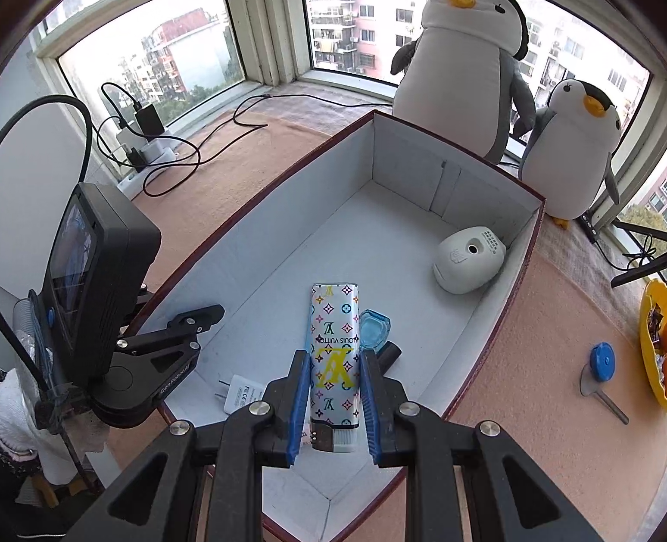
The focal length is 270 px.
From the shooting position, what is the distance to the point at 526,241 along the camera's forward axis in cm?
17.0

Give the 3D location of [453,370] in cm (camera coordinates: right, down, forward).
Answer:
(8.2, 6.7, 15.9)

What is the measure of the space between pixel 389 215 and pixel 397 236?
0.030 m

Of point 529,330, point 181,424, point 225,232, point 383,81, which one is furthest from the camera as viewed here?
point 383,81

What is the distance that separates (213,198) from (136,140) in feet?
0.722

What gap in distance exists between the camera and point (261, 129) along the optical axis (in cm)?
40.9

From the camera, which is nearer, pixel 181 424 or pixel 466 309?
pixel 181 424

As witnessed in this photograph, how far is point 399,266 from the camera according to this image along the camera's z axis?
26.2 cm

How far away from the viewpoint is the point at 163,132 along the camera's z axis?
36.5 centimetres

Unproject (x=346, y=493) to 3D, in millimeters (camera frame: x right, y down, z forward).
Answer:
(10, 168, 149)

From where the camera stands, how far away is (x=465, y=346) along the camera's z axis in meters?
0.176

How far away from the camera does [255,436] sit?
6.3cm

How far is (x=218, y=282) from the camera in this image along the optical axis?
0.203m

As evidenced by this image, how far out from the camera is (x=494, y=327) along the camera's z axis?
5.19 inches

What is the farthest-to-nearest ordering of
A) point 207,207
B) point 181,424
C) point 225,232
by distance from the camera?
point 207,207, point 225,232, point 181,424

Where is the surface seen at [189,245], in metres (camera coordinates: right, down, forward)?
(-0.180, -0.034, 0.297)

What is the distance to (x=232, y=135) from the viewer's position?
0.413 m

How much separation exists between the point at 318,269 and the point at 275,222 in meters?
0.069

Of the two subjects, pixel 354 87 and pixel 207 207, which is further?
pixel 354 87

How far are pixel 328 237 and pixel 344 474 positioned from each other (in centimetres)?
23.3

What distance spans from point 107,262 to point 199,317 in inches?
5.07

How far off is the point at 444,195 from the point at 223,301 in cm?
24.8

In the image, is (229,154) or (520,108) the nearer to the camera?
(520,108)
